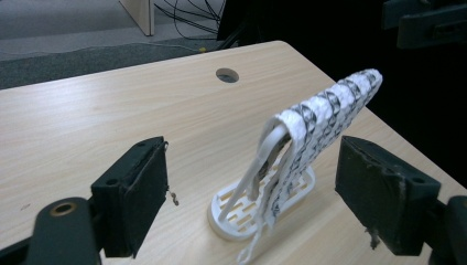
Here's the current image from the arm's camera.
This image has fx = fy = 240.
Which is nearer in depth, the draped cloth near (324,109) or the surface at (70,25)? the draped cloth near (324,109)
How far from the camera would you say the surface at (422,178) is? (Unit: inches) 2.5 inches
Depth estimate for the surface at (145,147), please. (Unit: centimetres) 8.5 centimetres
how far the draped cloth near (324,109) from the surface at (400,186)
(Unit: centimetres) 10.7 centimetres
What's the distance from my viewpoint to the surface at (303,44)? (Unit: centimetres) 120.5 centimetres
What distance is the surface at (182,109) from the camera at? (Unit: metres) 0.402 metres
